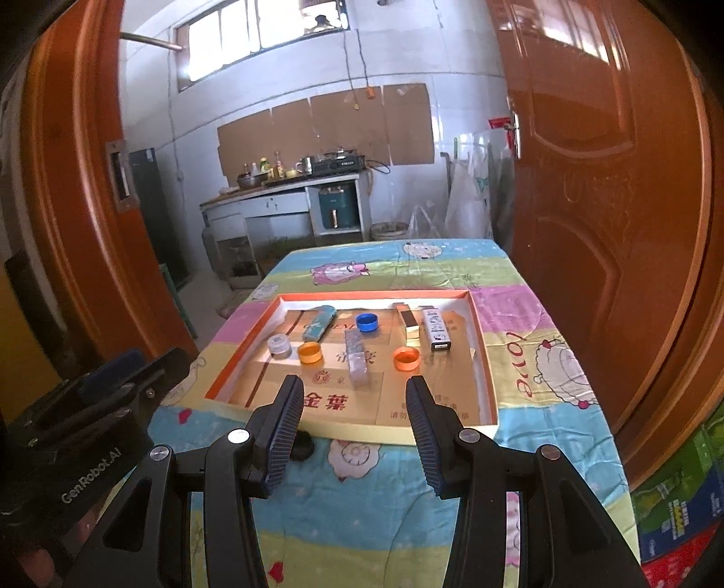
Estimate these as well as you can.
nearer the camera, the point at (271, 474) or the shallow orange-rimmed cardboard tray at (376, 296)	the point at (271, 474)
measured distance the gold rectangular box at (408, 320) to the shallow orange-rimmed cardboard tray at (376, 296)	0.07 metres
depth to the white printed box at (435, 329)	0.34 metres
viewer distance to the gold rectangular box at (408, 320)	0.36 metres
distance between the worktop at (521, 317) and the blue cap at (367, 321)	0.23 metres
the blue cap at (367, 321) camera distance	0.40 metres
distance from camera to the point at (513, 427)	0.22 metres
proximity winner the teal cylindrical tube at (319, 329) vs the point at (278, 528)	the point at (278, 528)
